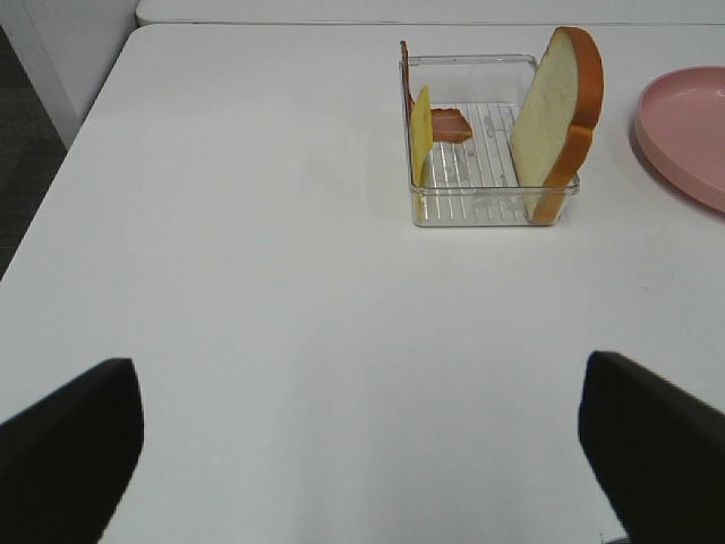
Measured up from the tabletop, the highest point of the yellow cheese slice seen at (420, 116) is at 3.2 inches.
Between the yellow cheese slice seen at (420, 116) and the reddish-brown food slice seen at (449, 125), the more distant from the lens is the reddish-brown food slice.
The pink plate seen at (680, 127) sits 21.8 inches from the camera.
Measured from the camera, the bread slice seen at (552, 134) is 17.2 inches away.
